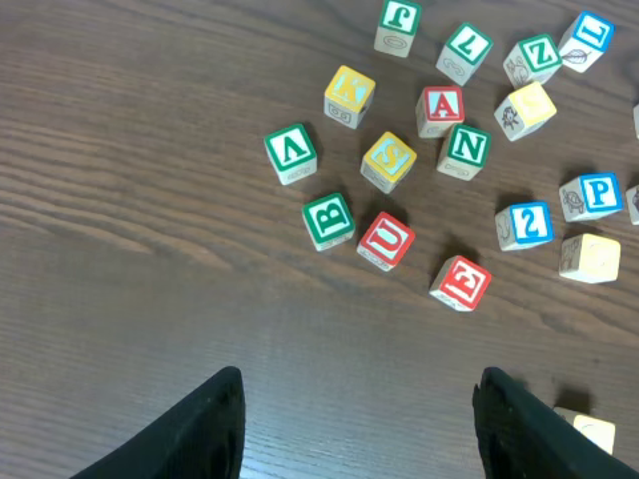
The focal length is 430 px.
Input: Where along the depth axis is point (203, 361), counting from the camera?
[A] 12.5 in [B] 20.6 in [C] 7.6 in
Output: A
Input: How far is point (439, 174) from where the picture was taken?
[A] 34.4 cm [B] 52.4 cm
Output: A
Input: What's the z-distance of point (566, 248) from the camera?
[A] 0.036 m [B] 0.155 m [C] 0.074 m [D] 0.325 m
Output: D
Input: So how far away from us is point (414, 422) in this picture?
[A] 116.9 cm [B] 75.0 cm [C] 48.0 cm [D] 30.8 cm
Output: D
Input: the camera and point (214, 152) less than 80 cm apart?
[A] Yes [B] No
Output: A
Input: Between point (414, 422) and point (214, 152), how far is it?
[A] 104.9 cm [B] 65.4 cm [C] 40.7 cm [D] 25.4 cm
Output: D
